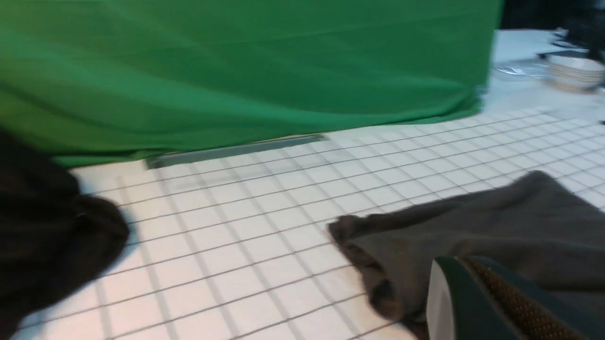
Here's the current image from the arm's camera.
Pixel [168, 102] further away than pixel [307, 239]?

Yes.

what's the real distance pixel [307, 239] to pixel [381, 176]

19.7 cm.

How far away does pixel [243, 17] sit from the point where this was shot?

59.1 cm.

Camera-to-pixel [381, 176] range?

63.1 cm.

Report the depth value at pixel [444, 96].

85.5 cm.

which one is more distant pixel [112, 259] or pixel [443, 223]

Pixel [443, 223].

What's the spatial distance between pixel [243, 17] and pixel [112, 259]?

36.1 cm.

dist pixel [443, 223] to pixel [444, 96]?

43.6 cm.

